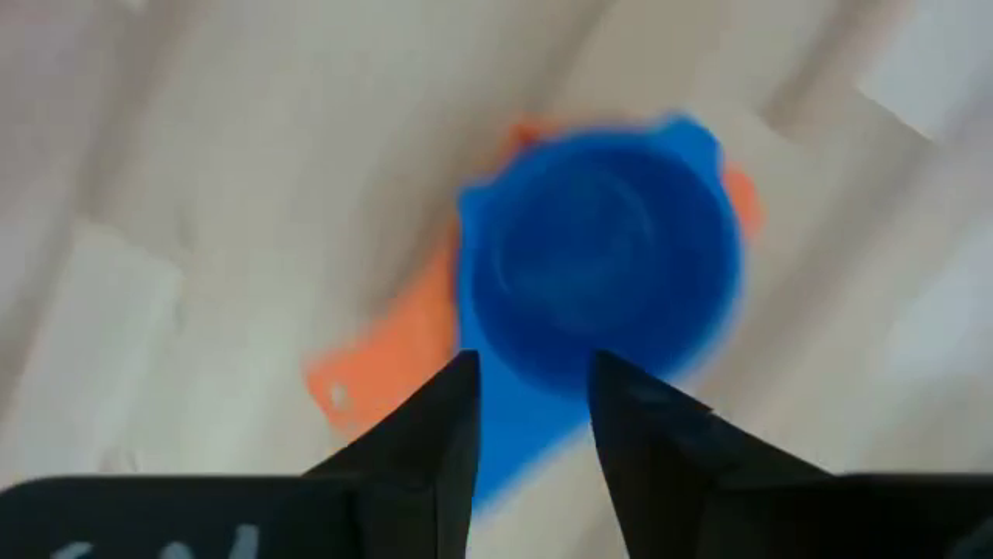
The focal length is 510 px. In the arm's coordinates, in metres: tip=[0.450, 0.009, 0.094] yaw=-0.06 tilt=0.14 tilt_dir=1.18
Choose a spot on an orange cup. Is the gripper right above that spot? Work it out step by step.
Orange cup: pixel (390, 365)
Going straight down, the gripper lands at: (515, 298)
Offset right in the picture: about -0.047 m
Offset up in the picture: about -0.037 m
Picture right, in the arm's axes = (cos(yaw), sin(yaw)) = (cos(-0.06), sin(-0.06)) = (0.998, -0.060)
Picture up, in the arm's axes = (-sin(yaw), cos(yaw)) = (0.060, 0.998)
Move = offset right * picture right + offset up * picture up = -0.047 * (0.998, -0.060) + (-0.037) * (0.060, 0.998) = (-0.049, -0.034) m
Goal = tip + move = (0.450, 0.009) + (-0.049, -0.034) = (0.401, -0.025) m
Length of the move = sqrt((-0.049)^2 + (-0.034)^2) = 0.060 m
Lined up (within 0.02 m)? 0.060 >= 0.02, so no
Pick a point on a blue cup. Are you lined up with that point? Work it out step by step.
Blue cup: pixel (598, 264)
Going straight down, the gripper lands at: (515, 298)
Offset right in the picture: about 0.027 m
Offset up in the picture: about 0.011 m
Picture right, in the arm's axes = (cos(yaw), sin(yaw)) = (cos(-0.06), sin(-0.06)) = (0.998, -0.060)
Picture up, in the arm's axes = (-sin(yaw), cos(yaw)) = (0.060, 0.998)
Move = offset right * picture right + offset up * picture up = 0.027 * (0.998, -0.060) + 0.011 * (0.060, 0.998) = (0.028, 0.009) m
Goal = tip + move = (0.450, 0.009) + (0.028, 0.009) = (0.478, 0.018) m
Length of the move = sqrt(0.028^2 + 0.009^2) = 0.029 m
Lined up (within 0.02 m)? 0.029 >= 0.02, so no
